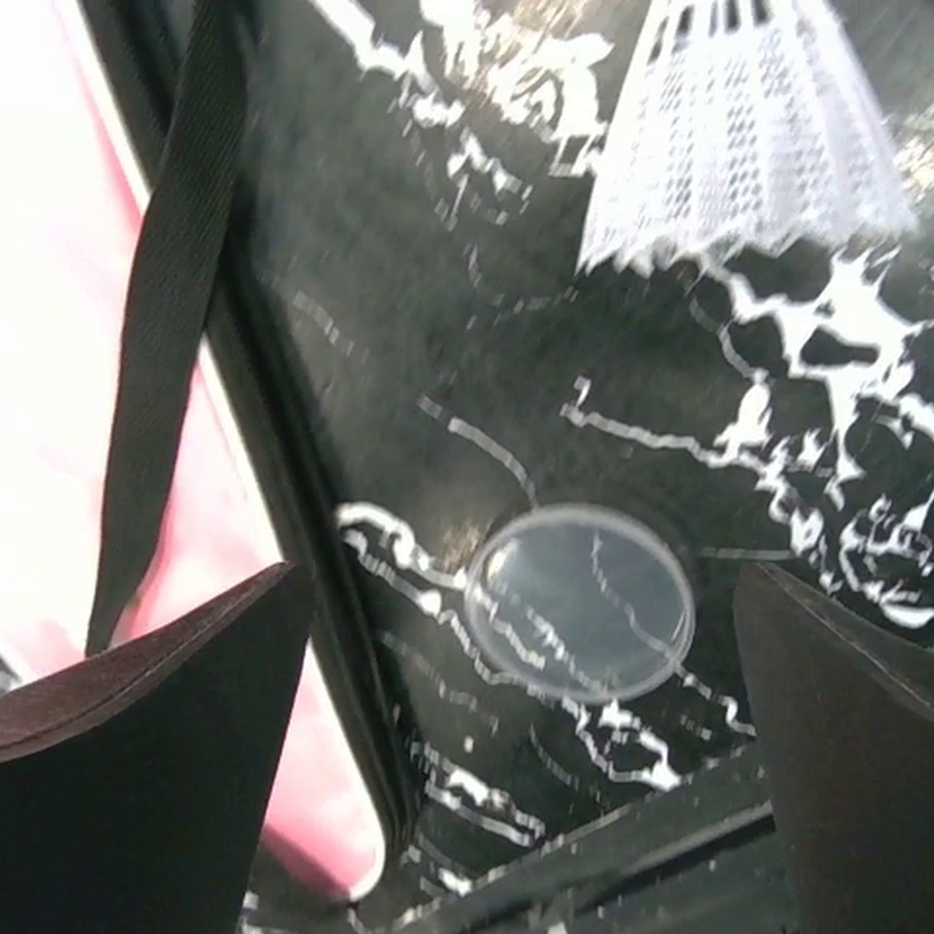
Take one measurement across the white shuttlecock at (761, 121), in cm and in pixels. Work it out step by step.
Real size ≈ 5.6 cm
Edges: (606, 143), (876, 105)
Size in pixels = √((876 - 606)² + (143 - 105)²) = 273 px
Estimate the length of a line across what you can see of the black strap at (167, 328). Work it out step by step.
Real size ≈ 1.8 cm
Edges: (126, 320), (200, 336)
Size in pixels = √((200 - 126)² + (336 - 320)²) = 76 px
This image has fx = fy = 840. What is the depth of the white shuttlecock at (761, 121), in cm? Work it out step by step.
Distance from the camera = focal length · real size / size in pixels = 840 · 5.6 / 273 = 17.2 cm
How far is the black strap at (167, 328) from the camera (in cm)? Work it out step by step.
Distance from the camera = focal length · real size / size in pixels = 840 · 1.8 / 76 = 19.9 cm
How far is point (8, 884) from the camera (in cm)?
6.5
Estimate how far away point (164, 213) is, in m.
0.20
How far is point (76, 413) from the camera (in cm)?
23.6
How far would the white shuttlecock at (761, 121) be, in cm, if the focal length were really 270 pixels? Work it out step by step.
Distance from the camera = focal length · real size / size in pixels = 270 · 5.6 / 273 = 5.5 cm
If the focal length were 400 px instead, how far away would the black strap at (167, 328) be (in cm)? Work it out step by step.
Distance from the camera = focal length · real size / size in pixels = 400 · 1.8 / 76 = 9.5 cm
